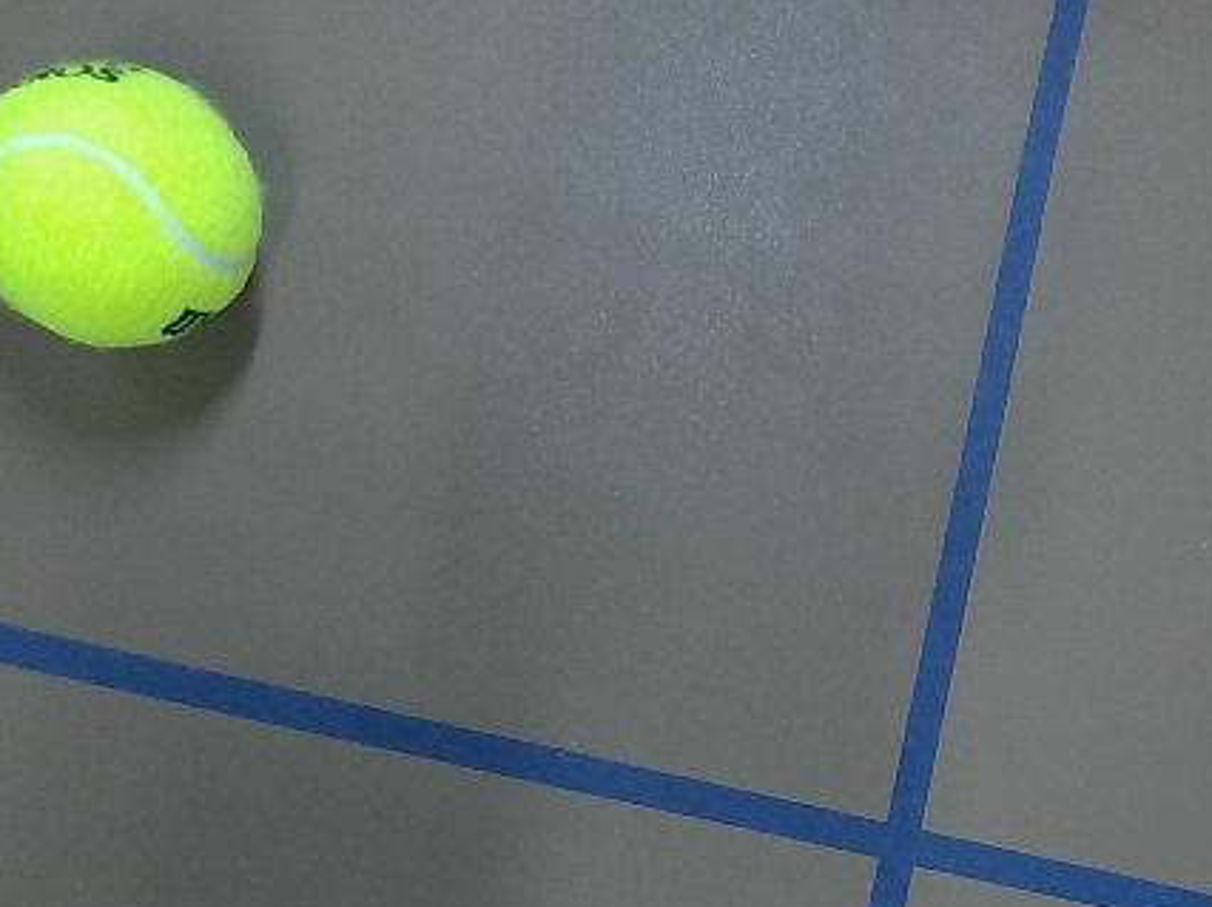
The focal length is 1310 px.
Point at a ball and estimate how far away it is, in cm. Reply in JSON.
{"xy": [109, 206], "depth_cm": 29.6}
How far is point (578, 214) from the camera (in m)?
0.374
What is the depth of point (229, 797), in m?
0.341
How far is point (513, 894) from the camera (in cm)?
34.7
